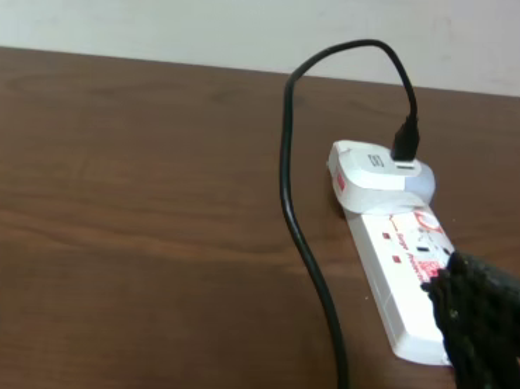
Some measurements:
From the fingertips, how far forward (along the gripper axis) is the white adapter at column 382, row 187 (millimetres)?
approximately 211 millimetres
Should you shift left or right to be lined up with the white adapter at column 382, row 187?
right
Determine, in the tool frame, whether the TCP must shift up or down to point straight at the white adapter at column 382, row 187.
down
